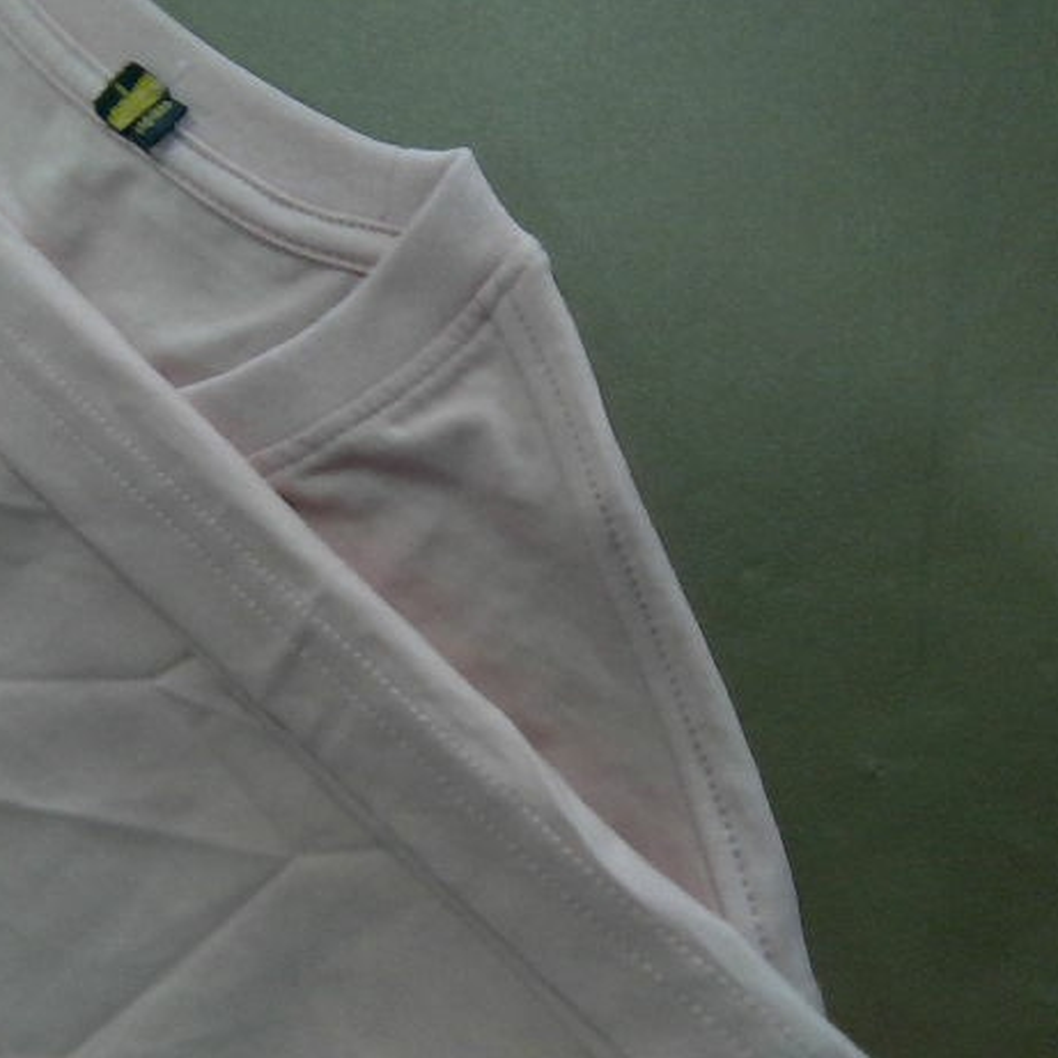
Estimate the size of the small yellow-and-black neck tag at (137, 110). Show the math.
True size ≈ 1.3 cm
Edge pixels: (119, 135), (159, 81)
Size in pixels = √((159 - 119)² + (135 - 81)²) = 67 px
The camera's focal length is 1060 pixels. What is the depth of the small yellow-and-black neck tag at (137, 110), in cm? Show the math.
Depth = focal length × true size / size in pixels = 1060 × 1.3 / 67 = 20.6 cm
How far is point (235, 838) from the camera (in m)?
0.189
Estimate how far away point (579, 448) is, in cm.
17.9
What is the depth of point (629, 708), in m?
0.175
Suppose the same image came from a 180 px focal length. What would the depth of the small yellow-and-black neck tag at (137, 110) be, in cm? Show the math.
Depth = focal length × true size / size in pixels = 180 × 1.3 / 67 = 3.5 cm
